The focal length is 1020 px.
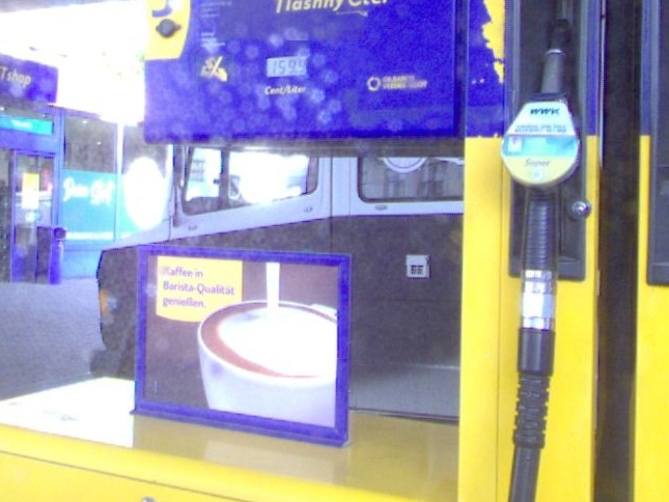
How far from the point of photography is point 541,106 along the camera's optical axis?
1209 millimetres

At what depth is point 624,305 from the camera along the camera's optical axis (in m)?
5.20

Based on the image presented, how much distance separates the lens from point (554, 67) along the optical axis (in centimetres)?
145

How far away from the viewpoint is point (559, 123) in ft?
3.86

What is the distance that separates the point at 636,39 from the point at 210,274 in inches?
187

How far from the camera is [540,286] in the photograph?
5336 mm

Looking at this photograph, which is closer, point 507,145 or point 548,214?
point 548,214

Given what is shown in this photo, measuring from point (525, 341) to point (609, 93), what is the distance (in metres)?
4.03

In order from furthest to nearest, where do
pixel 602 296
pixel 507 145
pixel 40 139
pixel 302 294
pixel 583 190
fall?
pixel 40 139 > pixel 302 294 > pixel 602 296 > pixel 507 145 > pixel 583 190

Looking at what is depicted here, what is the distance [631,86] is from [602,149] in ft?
0.35

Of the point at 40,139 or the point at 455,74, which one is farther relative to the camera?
the point at 40,139

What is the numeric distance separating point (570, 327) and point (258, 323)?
66.0 inches

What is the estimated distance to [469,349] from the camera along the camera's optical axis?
17.9 ft

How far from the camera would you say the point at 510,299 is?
211 inches

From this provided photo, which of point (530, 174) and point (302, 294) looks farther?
point (302, 294)

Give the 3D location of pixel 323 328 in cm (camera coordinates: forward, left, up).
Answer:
(580, 9, -41)

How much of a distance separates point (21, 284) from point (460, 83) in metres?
15.3

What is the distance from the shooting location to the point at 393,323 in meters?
5.63

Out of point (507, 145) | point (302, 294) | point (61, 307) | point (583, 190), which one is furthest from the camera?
point (61, 307)

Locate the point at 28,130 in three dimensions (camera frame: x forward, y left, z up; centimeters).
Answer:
(1611, 501, 190)

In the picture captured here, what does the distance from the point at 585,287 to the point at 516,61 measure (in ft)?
13.3

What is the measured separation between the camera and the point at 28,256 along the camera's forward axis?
16.3 meters

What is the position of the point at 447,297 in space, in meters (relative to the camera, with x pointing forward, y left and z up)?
(5.49, -0.55, -0.22)
